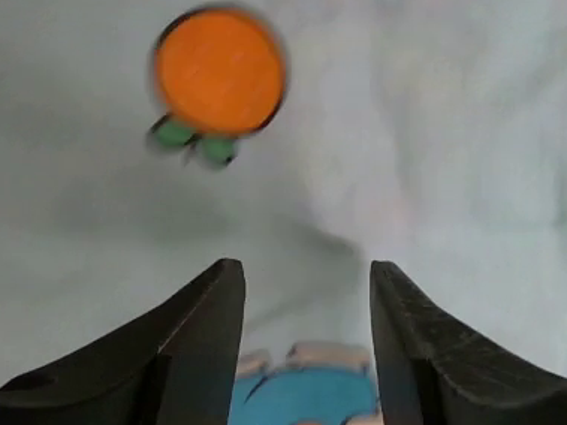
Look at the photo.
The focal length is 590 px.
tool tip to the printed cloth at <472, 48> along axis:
5cm
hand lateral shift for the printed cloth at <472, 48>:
right 5cm
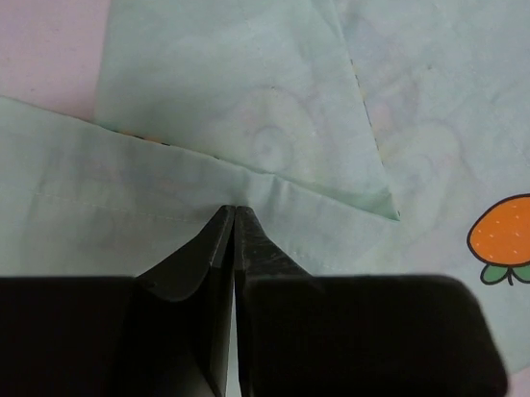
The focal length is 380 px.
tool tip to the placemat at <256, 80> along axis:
2cm
